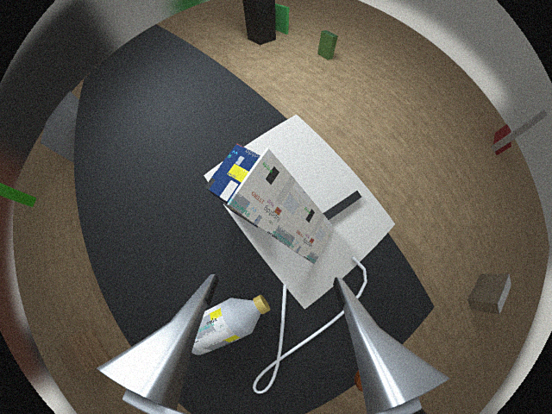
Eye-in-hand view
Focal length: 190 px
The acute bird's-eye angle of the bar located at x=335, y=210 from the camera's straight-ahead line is 62°.
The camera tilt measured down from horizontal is 77°.
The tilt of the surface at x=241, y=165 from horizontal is 0°.
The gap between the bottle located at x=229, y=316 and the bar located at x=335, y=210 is 172 mm.
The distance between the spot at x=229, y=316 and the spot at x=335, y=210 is 250 mm.
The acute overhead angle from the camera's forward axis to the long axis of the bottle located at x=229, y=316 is 61°.
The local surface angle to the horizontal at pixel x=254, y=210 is 49°.
